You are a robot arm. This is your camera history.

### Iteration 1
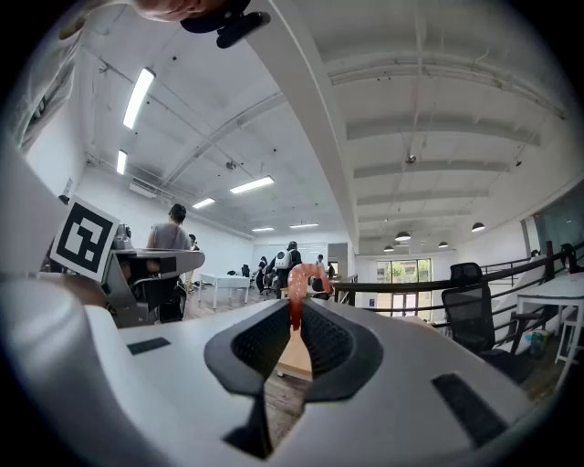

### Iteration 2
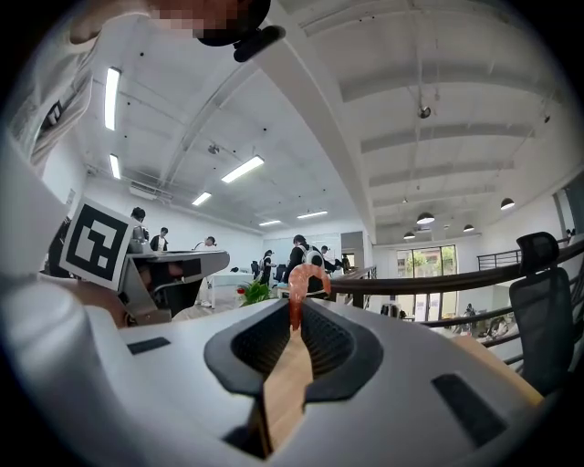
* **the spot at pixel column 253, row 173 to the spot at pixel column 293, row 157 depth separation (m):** 0.68
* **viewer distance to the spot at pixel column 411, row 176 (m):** 3.35
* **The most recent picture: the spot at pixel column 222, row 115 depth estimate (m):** 2.01
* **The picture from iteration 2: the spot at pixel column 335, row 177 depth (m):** 4.12
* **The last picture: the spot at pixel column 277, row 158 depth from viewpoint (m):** 3.41
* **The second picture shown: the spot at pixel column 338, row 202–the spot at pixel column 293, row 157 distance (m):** 3.12
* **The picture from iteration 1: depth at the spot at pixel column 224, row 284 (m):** 3.33
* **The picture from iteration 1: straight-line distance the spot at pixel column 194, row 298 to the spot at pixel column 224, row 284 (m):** 1.26
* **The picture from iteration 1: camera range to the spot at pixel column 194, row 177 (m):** 3.90
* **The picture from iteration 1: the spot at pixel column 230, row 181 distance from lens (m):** 4.27
